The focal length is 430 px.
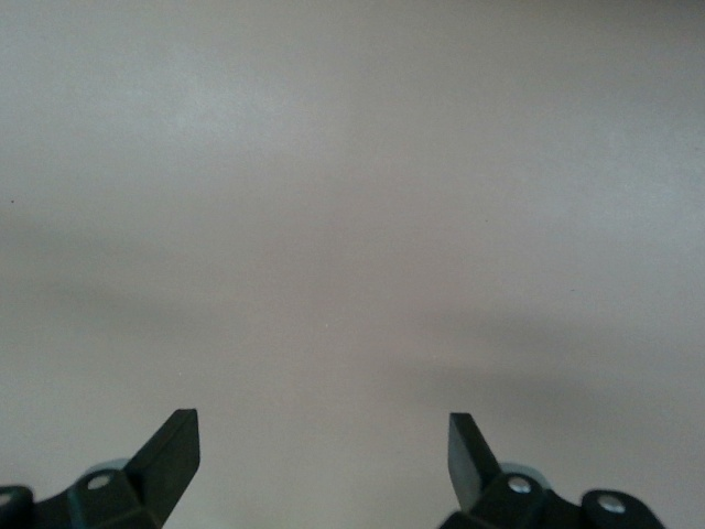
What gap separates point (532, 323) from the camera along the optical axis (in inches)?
19.62

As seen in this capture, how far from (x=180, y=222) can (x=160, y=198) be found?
0.035 meters

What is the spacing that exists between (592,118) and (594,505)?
0.468 meters

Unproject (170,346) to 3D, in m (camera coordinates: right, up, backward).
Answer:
(-0.229, -0.100, -0.526)

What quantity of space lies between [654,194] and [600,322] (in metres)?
0.154

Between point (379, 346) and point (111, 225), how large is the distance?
1.151ft

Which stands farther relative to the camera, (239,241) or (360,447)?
(360,447)

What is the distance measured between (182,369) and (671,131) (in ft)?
2.056

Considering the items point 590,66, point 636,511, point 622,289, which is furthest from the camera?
point 622,289

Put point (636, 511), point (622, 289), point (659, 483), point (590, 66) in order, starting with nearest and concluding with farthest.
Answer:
point (636, 511), point (590, 66), point (622, 289), point (659, 483)

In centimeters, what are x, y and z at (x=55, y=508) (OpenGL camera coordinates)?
(-7.3, -5.9, -10.3)

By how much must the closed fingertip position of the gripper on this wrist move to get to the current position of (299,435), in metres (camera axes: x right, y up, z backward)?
(-0.060, -0.155, -0.373)

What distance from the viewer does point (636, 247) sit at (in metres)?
0.479

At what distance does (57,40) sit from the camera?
0.474 metres

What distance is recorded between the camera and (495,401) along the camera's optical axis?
1.694 feet

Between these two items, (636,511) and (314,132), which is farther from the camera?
(314,132)

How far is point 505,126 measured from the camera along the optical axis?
1.525ft

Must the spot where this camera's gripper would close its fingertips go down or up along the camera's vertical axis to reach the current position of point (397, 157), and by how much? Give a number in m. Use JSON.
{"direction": "up", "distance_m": 0.181}

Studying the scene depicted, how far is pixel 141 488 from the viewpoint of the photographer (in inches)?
4.44

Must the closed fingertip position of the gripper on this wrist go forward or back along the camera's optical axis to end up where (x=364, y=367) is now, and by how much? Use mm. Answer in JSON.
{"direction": "forward", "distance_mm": 354}

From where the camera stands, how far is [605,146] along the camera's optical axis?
0.463 meters

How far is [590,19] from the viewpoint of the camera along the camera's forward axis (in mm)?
443

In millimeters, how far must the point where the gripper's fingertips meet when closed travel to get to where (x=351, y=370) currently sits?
361

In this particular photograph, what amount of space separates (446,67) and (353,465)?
486 millimetres

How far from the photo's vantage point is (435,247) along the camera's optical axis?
490 mm

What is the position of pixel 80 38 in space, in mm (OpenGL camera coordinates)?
(-307, 255, -472)

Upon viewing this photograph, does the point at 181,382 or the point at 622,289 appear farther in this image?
the point at 181,382
